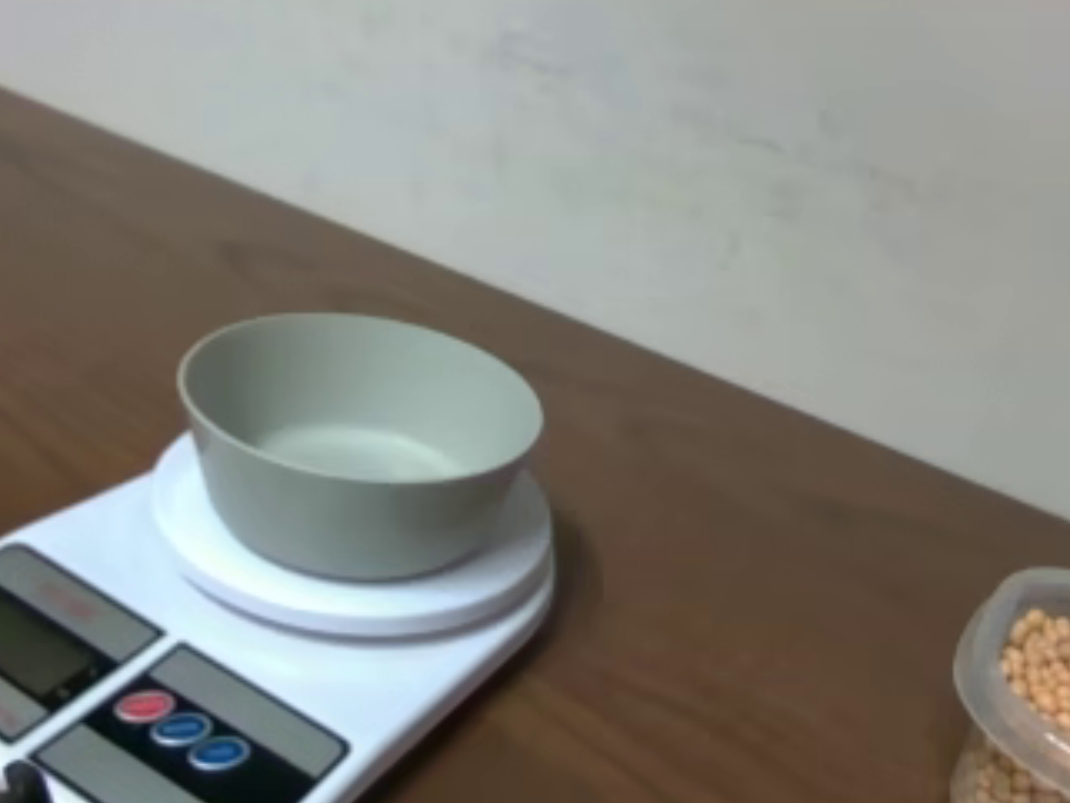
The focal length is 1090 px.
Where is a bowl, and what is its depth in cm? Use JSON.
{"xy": [361, 424], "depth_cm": 41.5}
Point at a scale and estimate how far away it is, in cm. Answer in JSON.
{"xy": [215, 684], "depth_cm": 32.1}
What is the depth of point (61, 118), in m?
0.84
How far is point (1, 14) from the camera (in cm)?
83.0
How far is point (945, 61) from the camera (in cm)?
55.4
